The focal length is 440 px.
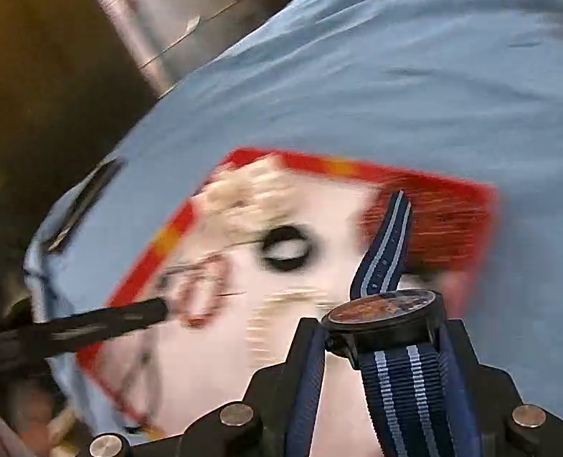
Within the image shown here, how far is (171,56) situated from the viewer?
97.0cm

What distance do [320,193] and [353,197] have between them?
0.032 metres

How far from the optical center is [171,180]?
19.92 inches

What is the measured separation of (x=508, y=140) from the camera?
0.338m

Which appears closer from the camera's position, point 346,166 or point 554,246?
point 554,246

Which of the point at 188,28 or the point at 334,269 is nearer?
the point at 334,269

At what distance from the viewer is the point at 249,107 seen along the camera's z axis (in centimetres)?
54.1

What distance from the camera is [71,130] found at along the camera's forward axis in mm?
889

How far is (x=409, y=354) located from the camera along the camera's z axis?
104 mm

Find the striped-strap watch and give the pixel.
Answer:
[385,314]

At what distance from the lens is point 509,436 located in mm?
66

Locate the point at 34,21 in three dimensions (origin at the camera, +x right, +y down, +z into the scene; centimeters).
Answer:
(-53.6, -40.9, 73.7)

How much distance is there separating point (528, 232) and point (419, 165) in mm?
115

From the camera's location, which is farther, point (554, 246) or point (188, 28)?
point (188, 28)

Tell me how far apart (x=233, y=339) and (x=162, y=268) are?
12.1 cm

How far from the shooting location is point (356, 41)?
55.3 centimetres

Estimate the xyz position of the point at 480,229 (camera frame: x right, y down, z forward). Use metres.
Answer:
(0.130, 0.001, 0.269)

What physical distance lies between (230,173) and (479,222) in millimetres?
225
